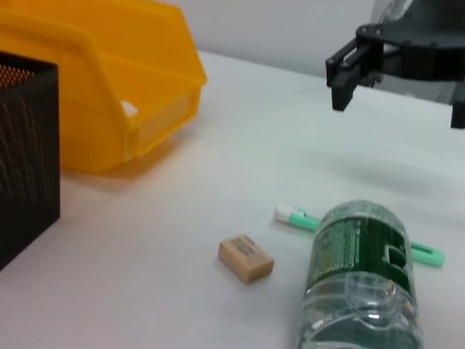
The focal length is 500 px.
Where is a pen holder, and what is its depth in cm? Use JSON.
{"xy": [26, 151], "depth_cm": 28.9}
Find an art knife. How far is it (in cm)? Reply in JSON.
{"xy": [293, 216], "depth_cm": 38.2}
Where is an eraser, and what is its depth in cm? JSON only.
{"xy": [246, 257], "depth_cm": 32.1}
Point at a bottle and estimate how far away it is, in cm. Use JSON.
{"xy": [360, 282], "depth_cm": 24.4}
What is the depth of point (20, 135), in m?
0.28
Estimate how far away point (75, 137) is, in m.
0.38
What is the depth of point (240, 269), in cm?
31.7
